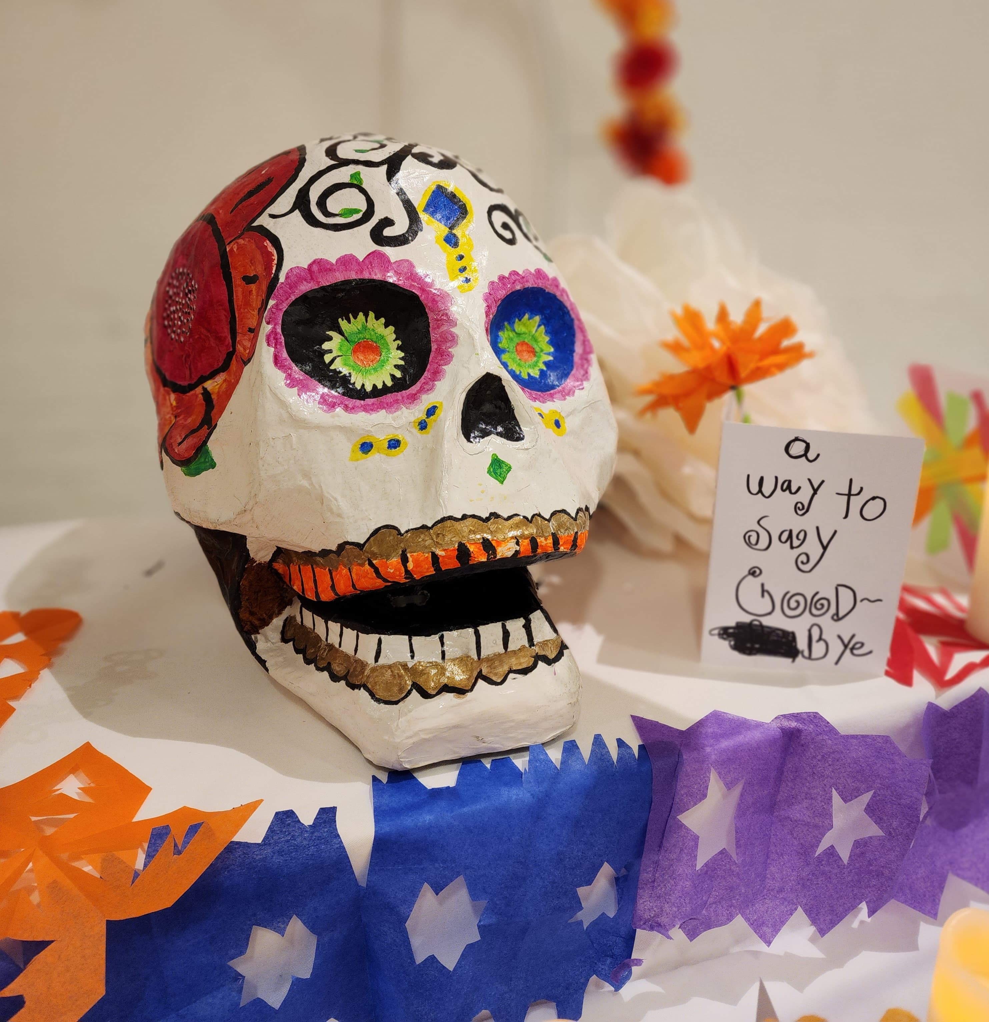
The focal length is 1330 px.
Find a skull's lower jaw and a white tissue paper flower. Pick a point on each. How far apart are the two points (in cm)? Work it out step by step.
Skull's lower jaw: at (431, 670), depth ≈ 56.6 cm
White tissue paper flower: at (633, 356), depth ≈ 79.0 cm
Offset in the image plane ≈ 19.4 cm
Depth offset = 79.0 − 56.6 = 22.4 cm
Distance = √(offset in the image plane² + depth offset²) = √(19.4² + 22.4²) = 29.6 cm
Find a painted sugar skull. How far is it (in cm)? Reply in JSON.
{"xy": [385, 440], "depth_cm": 56.6}
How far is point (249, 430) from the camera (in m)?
0.565
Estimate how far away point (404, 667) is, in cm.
56.8
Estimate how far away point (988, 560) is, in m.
0.714
